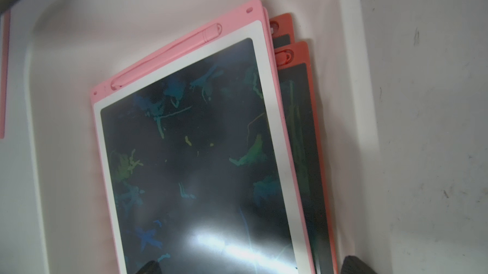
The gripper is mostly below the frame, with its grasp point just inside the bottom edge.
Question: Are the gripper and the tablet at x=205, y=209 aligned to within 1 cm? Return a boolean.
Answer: False

